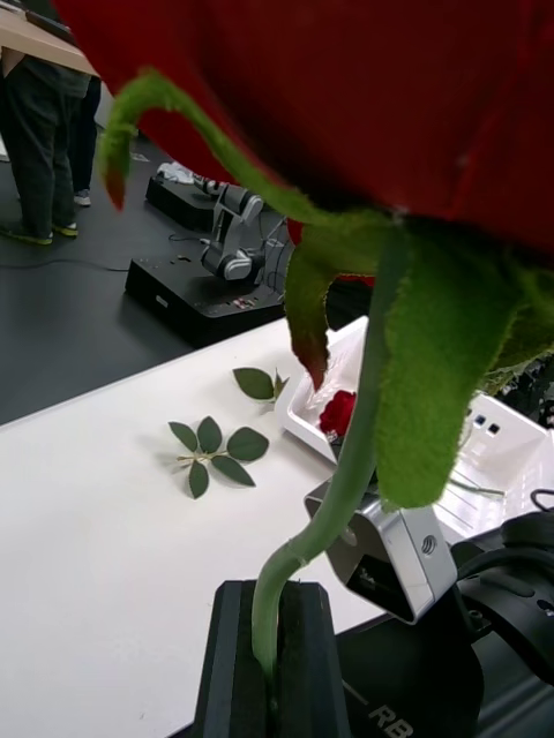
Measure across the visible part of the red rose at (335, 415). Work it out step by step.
Physical span ≈ 6.4 cm
Endpoints: (330, 434), (342, 390)
Span in the image = √((342 - 330)² + (434 - 390)²) = 46 px
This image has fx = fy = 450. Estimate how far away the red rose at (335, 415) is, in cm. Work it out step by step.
Depth = focal length · physical span / span in the image = 450 · 6.4 / 46 = 62.6 cm
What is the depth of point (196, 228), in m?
3.569
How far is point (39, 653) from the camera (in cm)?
32.0
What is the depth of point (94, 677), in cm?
32.0
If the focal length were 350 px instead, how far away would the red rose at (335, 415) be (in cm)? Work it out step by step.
Depth = focal length · physical span / span in the image = 350 · 6.4 / 46 = 48.7 cm
